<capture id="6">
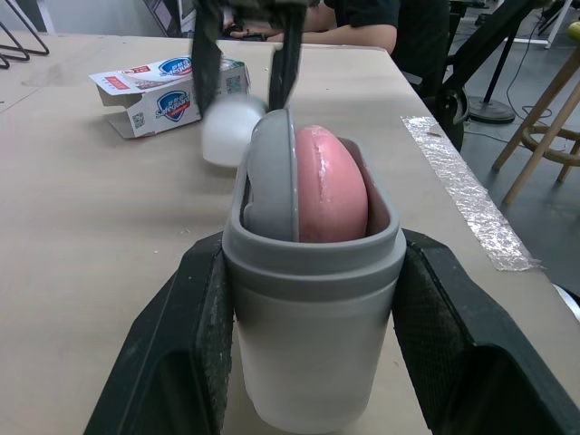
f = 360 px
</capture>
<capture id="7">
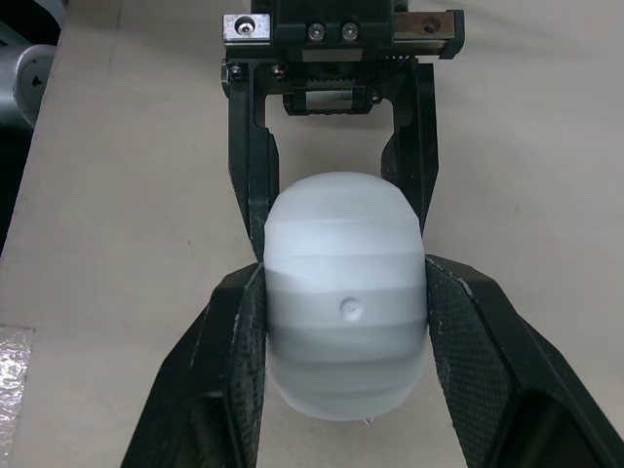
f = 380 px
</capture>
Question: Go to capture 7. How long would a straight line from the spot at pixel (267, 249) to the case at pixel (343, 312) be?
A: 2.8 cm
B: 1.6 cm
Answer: A

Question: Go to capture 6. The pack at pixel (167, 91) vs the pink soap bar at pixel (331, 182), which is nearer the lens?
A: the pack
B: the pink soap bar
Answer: B

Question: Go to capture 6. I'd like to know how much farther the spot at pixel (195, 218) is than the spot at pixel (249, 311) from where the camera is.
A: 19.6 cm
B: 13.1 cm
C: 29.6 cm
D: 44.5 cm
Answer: B

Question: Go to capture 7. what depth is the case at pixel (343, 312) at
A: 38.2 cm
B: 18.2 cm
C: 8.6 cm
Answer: C

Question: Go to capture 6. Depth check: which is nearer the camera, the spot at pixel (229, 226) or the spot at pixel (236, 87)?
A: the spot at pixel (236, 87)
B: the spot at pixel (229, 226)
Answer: B

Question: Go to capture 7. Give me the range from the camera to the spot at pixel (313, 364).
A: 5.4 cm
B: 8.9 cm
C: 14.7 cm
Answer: B

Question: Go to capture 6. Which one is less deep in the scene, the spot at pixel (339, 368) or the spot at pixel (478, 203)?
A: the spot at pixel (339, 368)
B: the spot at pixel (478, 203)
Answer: A

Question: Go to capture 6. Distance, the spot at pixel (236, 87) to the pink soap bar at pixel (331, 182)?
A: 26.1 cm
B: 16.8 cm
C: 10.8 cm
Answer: A

